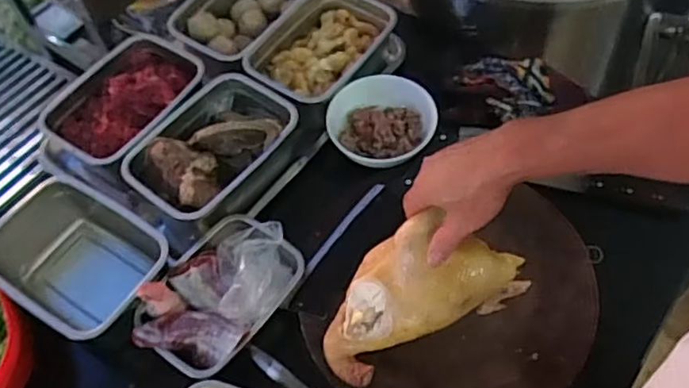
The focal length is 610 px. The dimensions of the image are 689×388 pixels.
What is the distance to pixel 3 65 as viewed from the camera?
198.2 cm

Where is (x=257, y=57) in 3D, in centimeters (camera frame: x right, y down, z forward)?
(-12.5, -19.6, 87.0)

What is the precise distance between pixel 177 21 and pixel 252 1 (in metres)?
0.120

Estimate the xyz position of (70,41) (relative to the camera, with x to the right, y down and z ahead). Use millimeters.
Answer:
(-811, -451, 1802)

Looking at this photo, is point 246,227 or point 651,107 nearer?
point 651,107

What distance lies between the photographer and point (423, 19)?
0.970 m

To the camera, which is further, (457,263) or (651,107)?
(457,263)

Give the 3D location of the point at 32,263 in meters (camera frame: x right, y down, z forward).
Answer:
(-0.394, 0.088, 0.766)

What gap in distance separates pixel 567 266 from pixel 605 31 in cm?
41.0

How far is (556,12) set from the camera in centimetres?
85.7

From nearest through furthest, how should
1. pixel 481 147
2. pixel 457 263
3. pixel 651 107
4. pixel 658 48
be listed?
pixel 651 107, pixel 481 147, pixel 457 263, pixel 658 48

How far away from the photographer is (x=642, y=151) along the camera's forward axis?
1.580ft

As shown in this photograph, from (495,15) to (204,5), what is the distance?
42.7 cm

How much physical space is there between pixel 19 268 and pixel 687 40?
3.605ft

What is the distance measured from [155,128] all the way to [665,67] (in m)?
0.887

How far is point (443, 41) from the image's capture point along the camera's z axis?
979 millimetres

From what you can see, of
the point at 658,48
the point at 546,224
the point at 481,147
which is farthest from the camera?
the point at 658,48

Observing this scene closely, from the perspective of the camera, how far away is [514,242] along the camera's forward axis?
0.693 m

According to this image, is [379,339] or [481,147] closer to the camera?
[481,147]

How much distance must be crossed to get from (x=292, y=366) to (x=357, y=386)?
4.36 inches

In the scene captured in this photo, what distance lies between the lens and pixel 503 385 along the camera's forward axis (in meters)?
0.640

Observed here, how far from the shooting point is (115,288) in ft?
2.460

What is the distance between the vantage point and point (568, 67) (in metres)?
0.941
